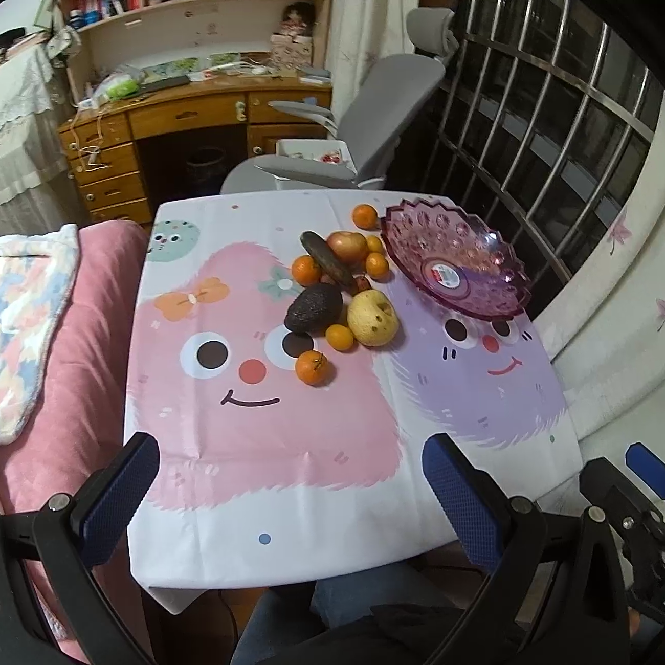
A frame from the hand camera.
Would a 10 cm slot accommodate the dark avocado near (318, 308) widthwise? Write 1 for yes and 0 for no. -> 1
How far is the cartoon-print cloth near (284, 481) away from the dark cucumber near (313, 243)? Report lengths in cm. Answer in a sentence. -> The dark cucumber near (313, 243) lies at a distance from the cartoon-print cloth near (284, 481) of about 31.6 cm.
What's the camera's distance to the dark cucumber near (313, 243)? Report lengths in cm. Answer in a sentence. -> In camera coordinates, the dark cucumber near (313, 243) has a depth of 43.1 cm.
